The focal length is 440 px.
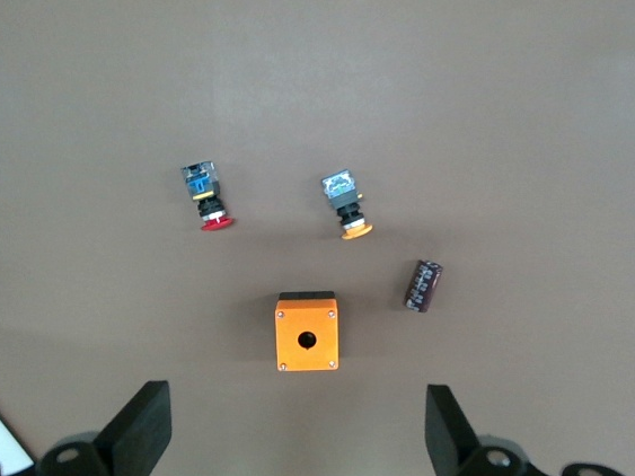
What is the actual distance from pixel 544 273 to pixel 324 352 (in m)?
0.307

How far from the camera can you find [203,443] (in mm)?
612

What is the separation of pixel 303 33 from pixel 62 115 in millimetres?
300

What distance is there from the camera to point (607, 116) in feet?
1.713

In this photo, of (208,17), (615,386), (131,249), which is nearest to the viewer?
(208,17)

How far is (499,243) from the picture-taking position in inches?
21.83

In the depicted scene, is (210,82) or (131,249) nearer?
(210,82)

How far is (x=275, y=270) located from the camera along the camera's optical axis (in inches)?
22.06

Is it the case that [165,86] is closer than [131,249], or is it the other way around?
[165,86]

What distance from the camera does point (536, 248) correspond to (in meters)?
0.556

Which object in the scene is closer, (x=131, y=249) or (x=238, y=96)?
(x=238, y=96)

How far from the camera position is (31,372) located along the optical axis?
58.8 centimetres

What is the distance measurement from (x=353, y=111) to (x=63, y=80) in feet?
1.116

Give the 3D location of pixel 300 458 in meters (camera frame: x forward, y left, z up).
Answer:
(0.617, 0.024, -0.312)

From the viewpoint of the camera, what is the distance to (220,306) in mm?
570

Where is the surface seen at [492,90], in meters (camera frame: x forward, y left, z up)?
(0.516, -0.210, 0.177)

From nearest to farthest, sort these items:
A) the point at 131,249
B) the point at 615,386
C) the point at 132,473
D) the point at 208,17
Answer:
the point at 132,473
the point at 208,17
the point at 131,249
the point at 615,386

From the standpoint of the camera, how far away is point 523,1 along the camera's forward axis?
1.625ft

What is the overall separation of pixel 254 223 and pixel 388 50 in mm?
262

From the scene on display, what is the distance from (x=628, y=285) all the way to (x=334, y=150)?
1.422 ft

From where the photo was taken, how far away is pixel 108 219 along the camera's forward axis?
546 mm

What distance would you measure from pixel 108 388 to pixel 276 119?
0.422m

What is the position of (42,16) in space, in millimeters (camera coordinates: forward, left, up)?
(498, 311, 251)
